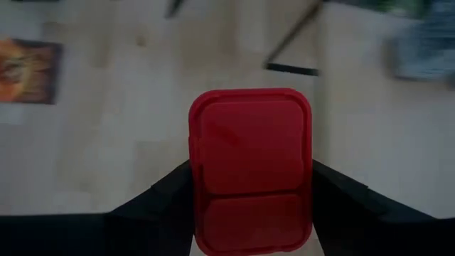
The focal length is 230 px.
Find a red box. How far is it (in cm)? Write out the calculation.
Position in the image: (250, 124)
Endpoints: (192, 173), (310, 171)
Size in pixels = sqrt((310 - 192)^2 + (173 - 171)^2) = 118 px
True size: about 4.6 cm
Depth = focal length * true size / size in pixels = 230 * 4.6 / 118 = 9.0 cm
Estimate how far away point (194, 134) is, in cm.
8.6
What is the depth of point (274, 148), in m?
0.086
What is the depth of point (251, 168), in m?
0.085
